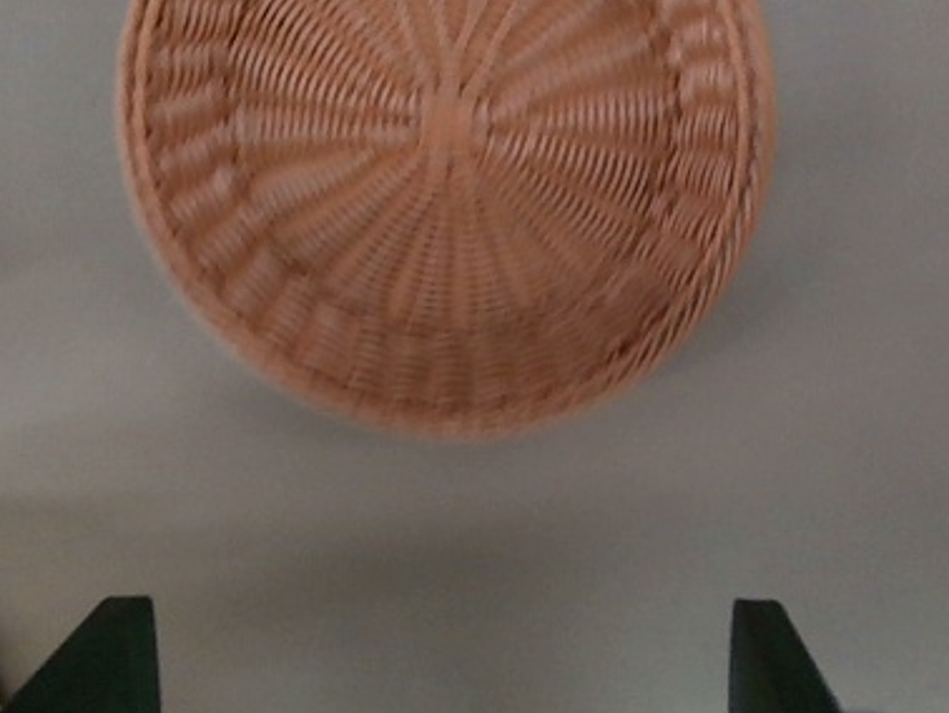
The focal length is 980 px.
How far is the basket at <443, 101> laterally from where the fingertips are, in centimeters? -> Close to 2.5 centimeters left.
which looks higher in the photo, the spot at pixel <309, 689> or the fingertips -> The fingertips are higher in the photo.
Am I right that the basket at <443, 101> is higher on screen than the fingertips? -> Yes.
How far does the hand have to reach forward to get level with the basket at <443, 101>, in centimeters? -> It's 33.0 centimeters.
